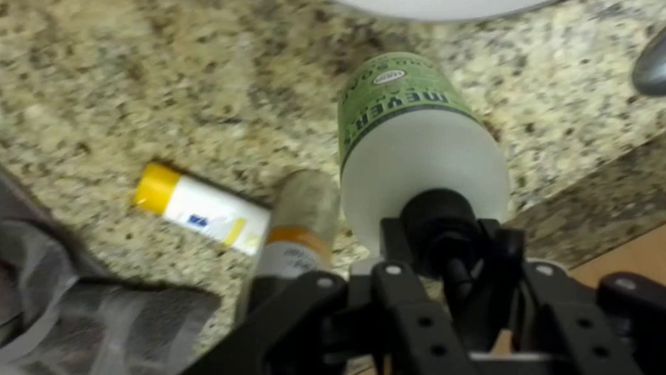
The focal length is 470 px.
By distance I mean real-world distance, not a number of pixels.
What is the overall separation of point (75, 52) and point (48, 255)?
172 millimetres

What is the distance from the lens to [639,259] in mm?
265

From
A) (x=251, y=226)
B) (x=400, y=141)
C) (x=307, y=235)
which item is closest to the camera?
(x=400, y=141)

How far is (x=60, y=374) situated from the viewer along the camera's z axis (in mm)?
491

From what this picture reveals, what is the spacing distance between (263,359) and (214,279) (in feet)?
1.26

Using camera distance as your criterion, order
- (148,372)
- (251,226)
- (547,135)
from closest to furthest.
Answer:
(547,135) < (251,226) < (148,372)

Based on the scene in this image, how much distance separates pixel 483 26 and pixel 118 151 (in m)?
0.29

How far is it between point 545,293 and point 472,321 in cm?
2.1

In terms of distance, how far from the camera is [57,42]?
35.2 cm

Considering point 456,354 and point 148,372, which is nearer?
point 456,354

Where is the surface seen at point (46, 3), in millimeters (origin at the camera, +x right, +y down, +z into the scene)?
(-195, -126, 337)

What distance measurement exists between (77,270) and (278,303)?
413 mm

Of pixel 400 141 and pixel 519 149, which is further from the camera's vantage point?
pixel 519 149

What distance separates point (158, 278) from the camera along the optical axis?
1.540 ft

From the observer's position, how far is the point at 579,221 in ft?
1.05

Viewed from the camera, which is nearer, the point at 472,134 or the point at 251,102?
the point at 472,134

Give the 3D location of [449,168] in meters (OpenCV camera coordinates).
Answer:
(0.041, -0.007, 0.165)

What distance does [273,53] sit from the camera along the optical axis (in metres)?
0.33

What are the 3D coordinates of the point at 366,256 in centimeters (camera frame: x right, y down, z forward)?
(3.0, 6.1, 41.7)

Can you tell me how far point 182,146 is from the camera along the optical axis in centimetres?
38.4

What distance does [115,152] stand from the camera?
0.40m

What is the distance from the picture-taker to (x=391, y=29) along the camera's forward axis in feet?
1.03

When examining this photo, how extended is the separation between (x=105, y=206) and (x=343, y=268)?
217 millimetres
